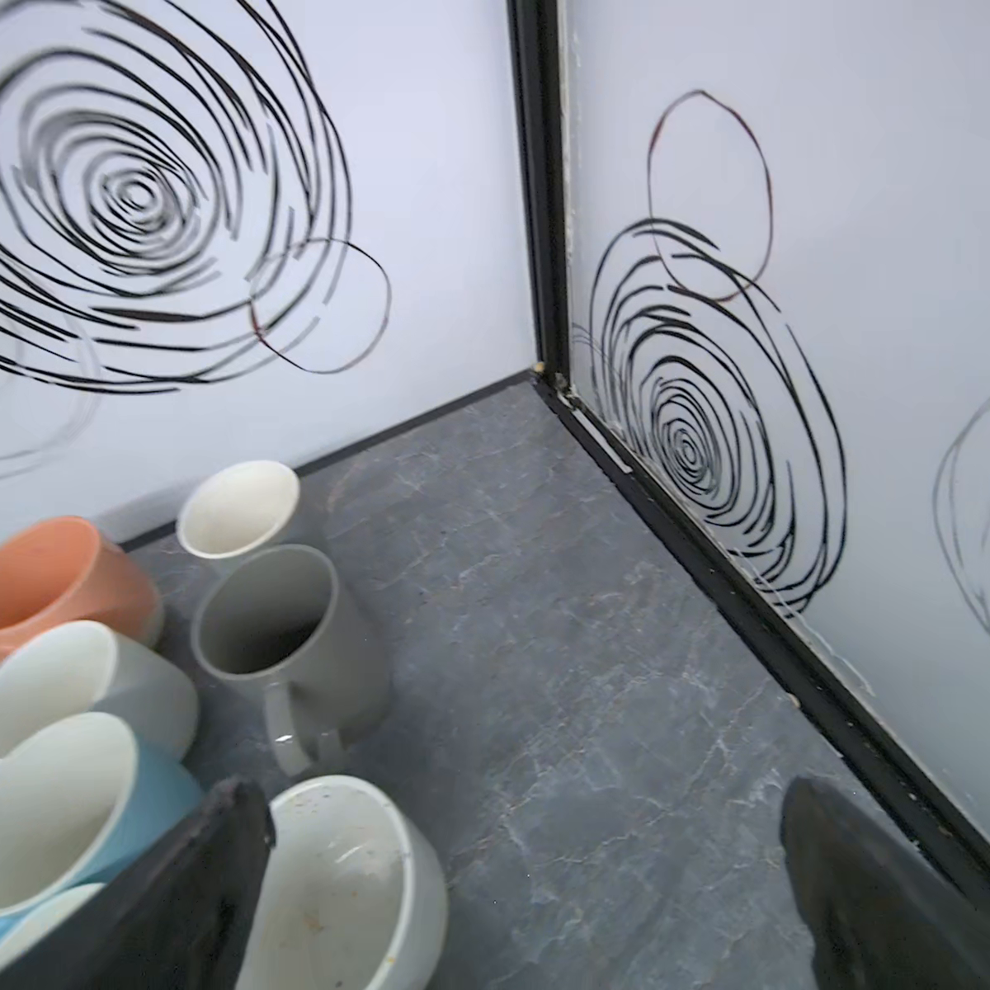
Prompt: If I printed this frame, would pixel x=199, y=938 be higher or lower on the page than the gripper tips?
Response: Lower.

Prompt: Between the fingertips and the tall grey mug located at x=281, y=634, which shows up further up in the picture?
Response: The tall grey mug located at x=281, y=634.

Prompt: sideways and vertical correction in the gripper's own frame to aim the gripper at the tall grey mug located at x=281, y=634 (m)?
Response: 0.159 m to the left, 0.158 m down.

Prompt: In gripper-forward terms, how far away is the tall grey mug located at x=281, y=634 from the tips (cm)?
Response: 23.1 cm.

